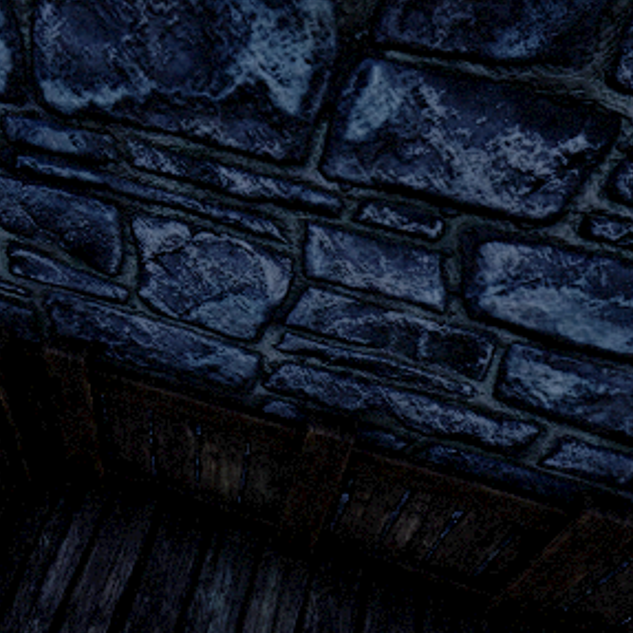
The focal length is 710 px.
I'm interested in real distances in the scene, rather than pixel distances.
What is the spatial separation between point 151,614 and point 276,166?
2240 mm

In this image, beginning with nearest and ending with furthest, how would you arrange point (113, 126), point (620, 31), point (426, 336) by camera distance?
point (620, 31)
point (113, 126)
point (426, 336)

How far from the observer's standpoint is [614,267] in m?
1.80

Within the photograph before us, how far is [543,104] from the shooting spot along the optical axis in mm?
1503

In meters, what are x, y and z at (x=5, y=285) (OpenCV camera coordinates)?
(-1.12, -0.12, 2.41)

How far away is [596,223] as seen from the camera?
171 cm

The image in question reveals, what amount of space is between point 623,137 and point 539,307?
1.79 feet

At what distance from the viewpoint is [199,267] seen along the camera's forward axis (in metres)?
2.11

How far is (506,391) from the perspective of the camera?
2247mm

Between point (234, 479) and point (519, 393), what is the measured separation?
4.51ft

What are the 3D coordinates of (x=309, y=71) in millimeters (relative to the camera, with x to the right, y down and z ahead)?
(-19, -547, 1537)

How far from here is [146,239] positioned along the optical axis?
2064 mm

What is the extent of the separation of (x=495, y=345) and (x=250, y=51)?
109 cm

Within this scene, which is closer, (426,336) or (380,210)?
(380,210)

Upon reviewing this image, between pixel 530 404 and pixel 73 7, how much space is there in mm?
1707

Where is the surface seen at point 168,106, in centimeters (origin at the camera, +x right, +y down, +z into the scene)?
(-37, -52, 168)

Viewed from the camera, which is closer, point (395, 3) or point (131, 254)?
point (395, 3)

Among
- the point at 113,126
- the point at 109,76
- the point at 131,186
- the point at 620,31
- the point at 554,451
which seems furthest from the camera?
the point at 554,451

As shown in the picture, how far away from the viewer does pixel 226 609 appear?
3.19 meters

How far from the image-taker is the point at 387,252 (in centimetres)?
191

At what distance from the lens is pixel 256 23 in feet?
4.82

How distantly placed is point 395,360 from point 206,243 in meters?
0.69
